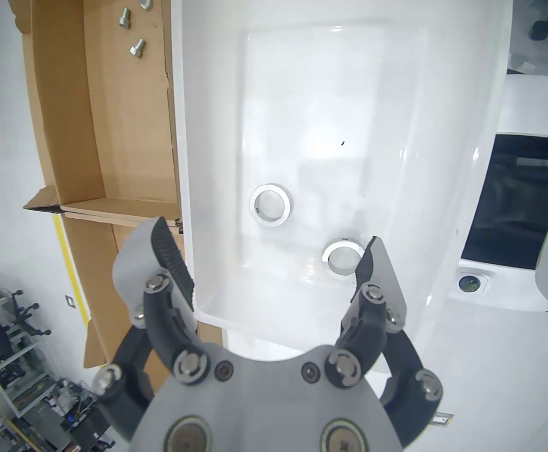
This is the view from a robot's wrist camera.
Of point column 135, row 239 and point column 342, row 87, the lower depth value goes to point column 135, row 239.
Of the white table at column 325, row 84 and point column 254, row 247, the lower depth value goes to the white table at column 325, row 84.
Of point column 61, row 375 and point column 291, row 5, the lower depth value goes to point column 291, row 5.
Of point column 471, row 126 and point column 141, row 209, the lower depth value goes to point column 471, row 126.
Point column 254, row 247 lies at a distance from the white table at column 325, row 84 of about 19.8 cm.
